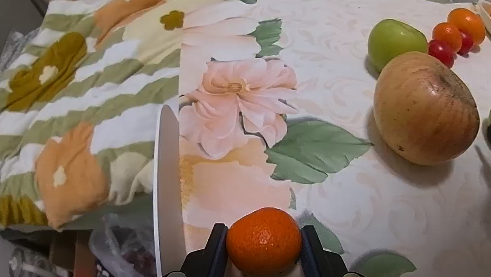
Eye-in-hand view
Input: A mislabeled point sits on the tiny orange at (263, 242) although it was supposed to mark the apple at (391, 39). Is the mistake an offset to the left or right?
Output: left
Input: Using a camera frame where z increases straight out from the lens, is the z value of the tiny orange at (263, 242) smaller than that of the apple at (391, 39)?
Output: yes
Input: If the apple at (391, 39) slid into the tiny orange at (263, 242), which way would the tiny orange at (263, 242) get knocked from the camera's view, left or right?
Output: left
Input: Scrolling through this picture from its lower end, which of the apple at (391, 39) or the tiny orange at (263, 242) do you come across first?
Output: the tiny orange
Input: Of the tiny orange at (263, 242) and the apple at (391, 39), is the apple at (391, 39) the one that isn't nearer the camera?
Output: yes
